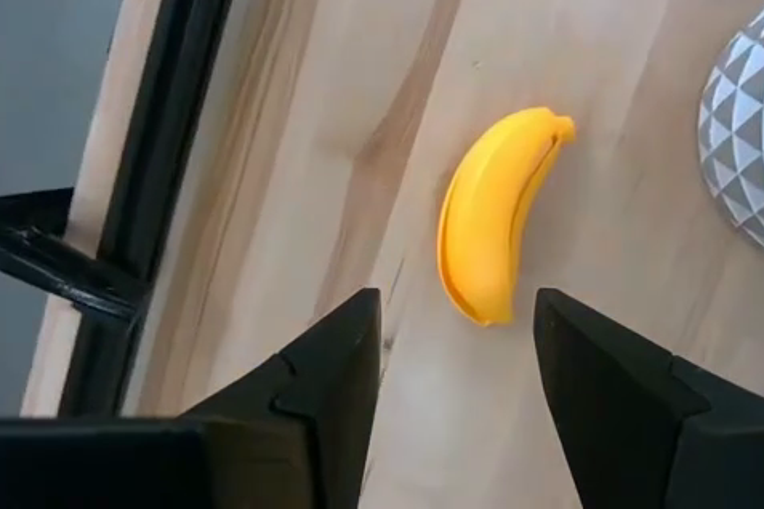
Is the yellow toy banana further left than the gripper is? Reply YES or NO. NO.
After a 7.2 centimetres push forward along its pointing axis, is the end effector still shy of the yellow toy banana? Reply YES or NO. YES.
